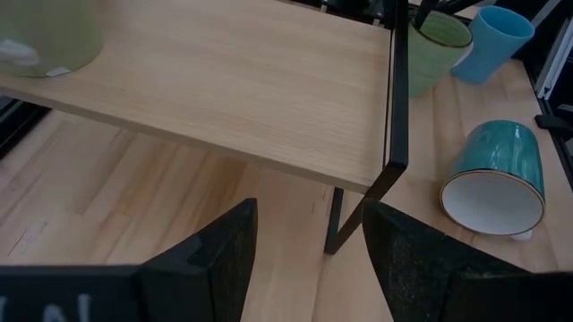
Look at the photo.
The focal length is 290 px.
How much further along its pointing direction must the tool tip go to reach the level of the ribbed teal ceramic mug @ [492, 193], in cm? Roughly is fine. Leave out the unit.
19

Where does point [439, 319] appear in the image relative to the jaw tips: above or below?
below

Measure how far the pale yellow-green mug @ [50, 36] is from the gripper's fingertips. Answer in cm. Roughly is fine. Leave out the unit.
21

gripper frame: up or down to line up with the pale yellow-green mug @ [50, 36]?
up

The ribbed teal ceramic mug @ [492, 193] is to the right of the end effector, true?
yep

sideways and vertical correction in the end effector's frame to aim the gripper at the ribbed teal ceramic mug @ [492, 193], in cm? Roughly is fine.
right 21, down 8

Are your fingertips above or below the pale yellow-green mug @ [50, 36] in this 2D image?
below

